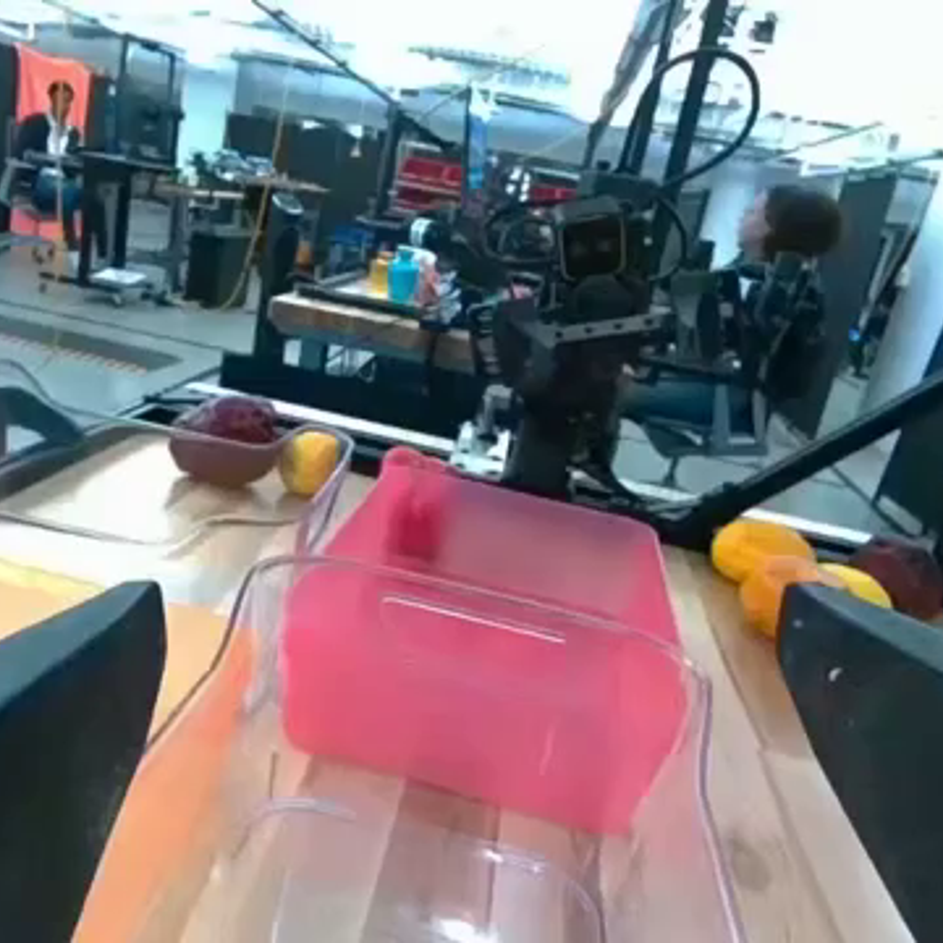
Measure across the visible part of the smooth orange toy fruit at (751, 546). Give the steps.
Physical size ≈ 6.6 cm
Opposite edges: (714, 558), (797, 533)
Size in pixels = √((797 − 714)² + (558 − 533)²) = 87 px
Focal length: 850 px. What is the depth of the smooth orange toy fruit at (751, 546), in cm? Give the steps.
Depth = focal length × physical size ÷ size in pixels = 850 × 6.6 ÷ 87 = 64.5 cm
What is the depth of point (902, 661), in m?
0.09
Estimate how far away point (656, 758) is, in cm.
34.7
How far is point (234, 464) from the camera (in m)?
0.68
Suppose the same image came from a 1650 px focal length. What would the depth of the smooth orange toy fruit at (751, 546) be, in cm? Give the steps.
Depth = focal length × physical size ÷ size in pixels = 1650 × 6.6 ÷ 87 = 125.2 cm
